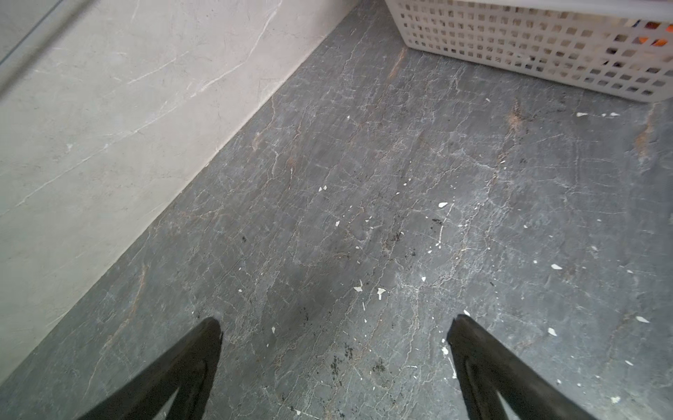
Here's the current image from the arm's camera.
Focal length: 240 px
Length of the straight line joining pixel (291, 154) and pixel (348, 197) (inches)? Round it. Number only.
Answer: 5
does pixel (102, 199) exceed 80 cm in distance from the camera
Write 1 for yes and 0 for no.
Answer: 0
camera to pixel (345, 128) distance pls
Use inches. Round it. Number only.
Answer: 13
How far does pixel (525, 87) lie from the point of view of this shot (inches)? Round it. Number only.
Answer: 11
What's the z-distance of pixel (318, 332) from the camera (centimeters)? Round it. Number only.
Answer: 26
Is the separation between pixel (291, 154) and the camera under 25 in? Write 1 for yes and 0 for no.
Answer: 1
